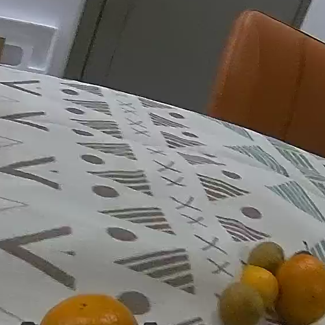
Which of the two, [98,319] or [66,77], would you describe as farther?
[66,77]

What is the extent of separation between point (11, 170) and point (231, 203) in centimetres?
17.3

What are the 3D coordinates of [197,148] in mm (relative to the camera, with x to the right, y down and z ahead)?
(35, -14, 429)

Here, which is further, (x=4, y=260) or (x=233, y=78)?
(x=233, y=78)

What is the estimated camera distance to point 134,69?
68.15 inches

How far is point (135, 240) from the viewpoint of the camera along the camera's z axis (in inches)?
9.81

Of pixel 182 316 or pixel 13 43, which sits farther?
pixel 13 43

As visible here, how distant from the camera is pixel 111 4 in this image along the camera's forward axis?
1587mm

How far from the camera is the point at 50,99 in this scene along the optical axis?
0.407m

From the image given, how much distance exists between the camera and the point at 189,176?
0.352 m

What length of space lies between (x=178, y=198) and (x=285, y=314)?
0.119 metres

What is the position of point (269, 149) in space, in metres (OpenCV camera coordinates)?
(0.134, -0.019, 0.528)

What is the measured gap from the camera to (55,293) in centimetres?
19.5

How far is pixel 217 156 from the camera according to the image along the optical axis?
429 millimetres

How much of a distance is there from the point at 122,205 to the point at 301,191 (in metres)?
0.233

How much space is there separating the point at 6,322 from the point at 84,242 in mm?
72

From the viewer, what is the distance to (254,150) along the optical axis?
1.608 feet
